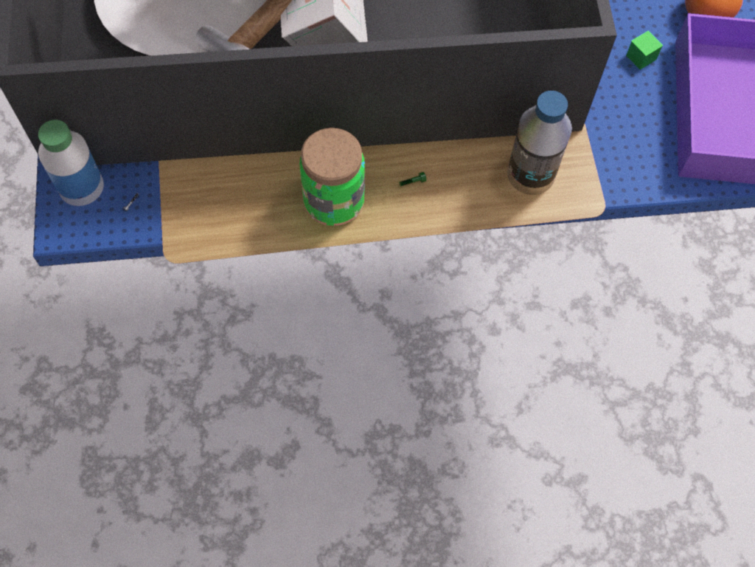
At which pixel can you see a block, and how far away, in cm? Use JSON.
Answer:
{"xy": [644, 50], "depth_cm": 114.2}

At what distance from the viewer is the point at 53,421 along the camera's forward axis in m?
1.916

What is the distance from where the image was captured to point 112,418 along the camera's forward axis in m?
1.920

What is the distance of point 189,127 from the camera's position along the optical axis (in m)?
1.050

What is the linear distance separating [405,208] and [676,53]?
15.05 inches

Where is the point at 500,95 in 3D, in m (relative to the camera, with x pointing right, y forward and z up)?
(0.129, 1.049, 0.198)

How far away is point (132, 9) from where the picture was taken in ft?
3.864

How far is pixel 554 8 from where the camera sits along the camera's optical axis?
1159mm

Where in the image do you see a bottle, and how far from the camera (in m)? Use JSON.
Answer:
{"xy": [540, 145], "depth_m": 1.005}

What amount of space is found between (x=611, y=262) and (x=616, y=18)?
942 millimetres

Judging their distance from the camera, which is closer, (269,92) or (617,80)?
(269,92)

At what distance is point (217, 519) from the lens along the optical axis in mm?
1844

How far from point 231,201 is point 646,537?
1.148m

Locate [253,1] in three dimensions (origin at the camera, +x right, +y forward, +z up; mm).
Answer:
(-147, 1175, 333)

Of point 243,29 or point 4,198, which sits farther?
point 4,198

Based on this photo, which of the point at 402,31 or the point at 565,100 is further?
the point at 402,31

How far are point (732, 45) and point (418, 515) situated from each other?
1042 millimetres

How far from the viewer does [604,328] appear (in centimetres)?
201.2

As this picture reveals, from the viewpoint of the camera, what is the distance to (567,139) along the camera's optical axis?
39.81 inches
